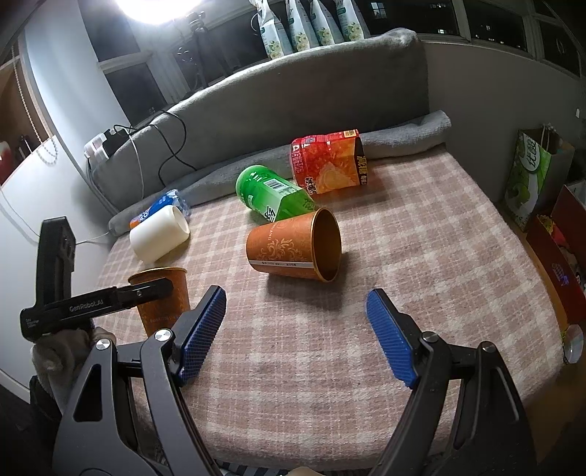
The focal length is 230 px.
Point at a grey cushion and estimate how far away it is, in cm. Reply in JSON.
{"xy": [293, 95], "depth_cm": 33.0}
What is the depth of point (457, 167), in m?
0.268
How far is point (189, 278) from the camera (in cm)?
30.5
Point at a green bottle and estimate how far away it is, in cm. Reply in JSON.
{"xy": [273, 195], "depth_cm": 26.6}
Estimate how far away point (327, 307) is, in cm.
21.0
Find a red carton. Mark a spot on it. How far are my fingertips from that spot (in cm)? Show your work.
Where the fingertips would meet: pixel (296, 294), depth ≈ 12.9 cm
Red carton: pixel (327, 164), depth ≈ 27.3 cm
Forward = object depth - fingertip depth = 27.3 - 12.9 = 14.4 cm
Right of the fingertips ≈ 4.1 cm
Down from the fingertips ≈ -12.0 cm
Straight-line distance = √(forward² + right² + down²) = √(14.4² + 4.1² + (-12.0)²) = 19.2 cm
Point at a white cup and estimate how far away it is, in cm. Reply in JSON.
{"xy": [159, 232], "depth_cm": 32.3}
